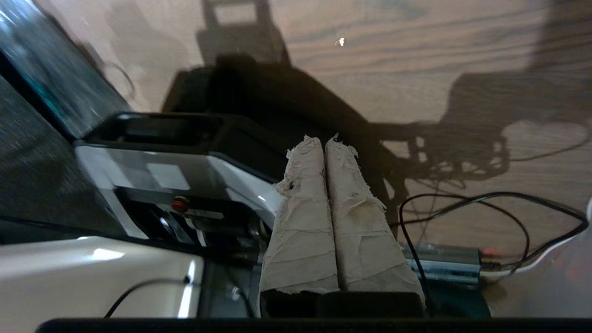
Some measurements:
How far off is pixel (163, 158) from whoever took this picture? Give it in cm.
40.6
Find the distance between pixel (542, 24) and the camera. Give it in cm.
38.9
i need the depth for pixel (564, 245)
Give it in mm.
625
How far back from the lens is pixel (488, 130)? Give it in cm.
51.6
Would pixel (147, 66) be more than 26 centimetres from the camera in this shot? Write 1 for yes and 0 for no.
1
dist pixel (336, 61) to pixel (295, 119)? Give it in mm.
147
